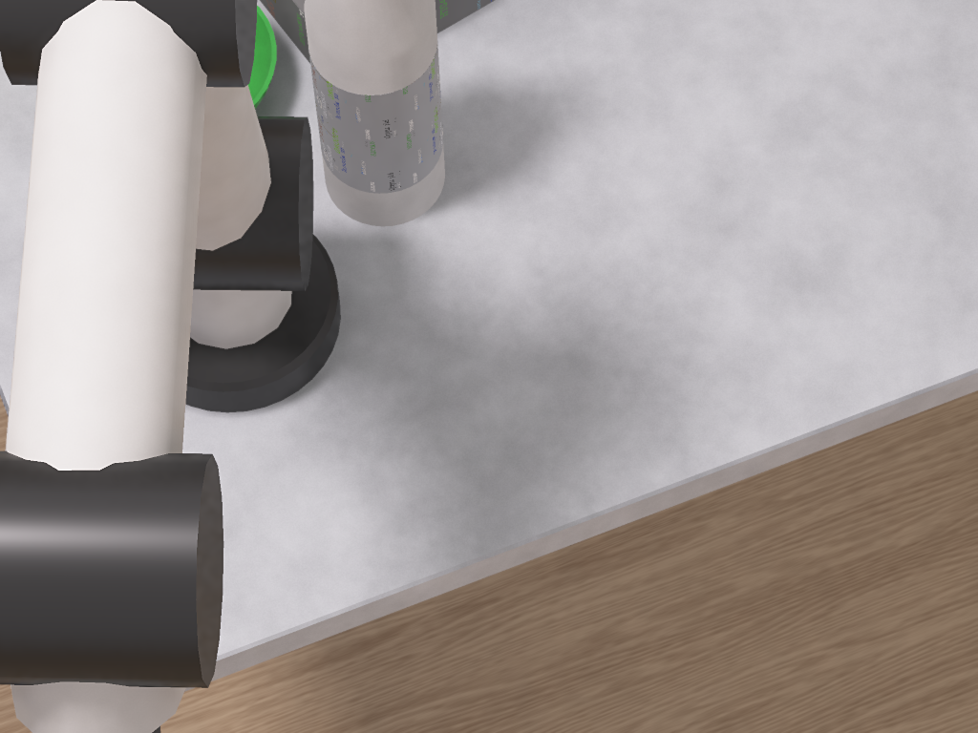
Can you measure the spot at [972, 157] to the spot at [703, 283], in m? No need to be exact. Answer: 0.2 m
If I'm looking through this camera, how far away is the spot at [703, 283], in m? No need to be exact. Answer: 1.9 m
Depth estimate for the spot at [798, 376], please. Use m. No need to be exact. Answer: 1.8 m
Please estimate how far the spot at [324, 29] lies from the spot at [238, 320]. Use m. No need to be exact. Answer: 0.2 m
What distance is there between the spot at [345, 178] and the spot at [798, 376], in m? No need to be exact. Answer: 0.3 m
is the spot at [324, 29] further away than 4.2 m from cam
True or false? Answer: false
